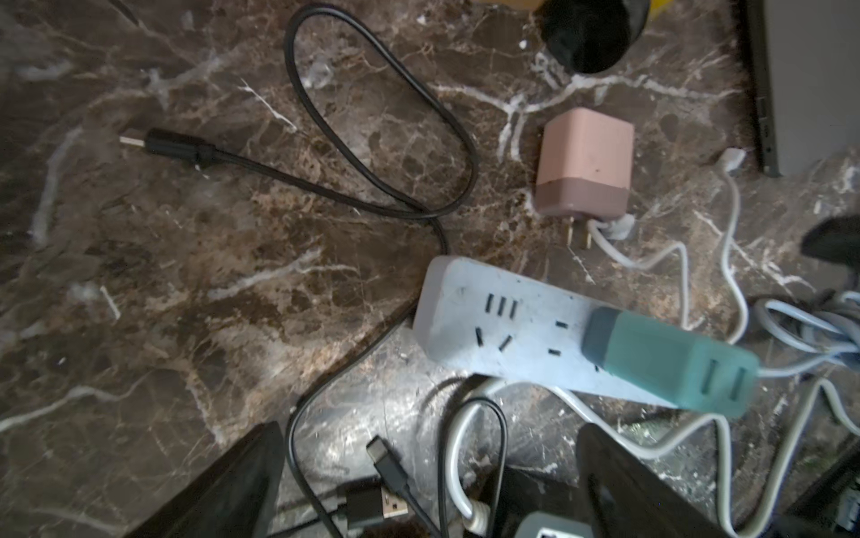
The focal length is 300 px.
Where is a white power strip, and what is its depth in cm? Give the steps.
Position in the image: (500, 323)
Edges: (539, 384), (562, 289)
Span in the image = √((562 − 539)² + (384 − 289)²) = 98 px
Actual span ≈ 4.3 cm
Distance from the camera = focal length × actual span / span in the image = 300 × 4.3 / 98 = 13.2 cm
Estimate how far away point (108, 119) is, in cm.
10.9
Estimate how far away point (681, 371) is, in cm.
10.7
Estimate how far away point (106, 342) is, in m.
0.115
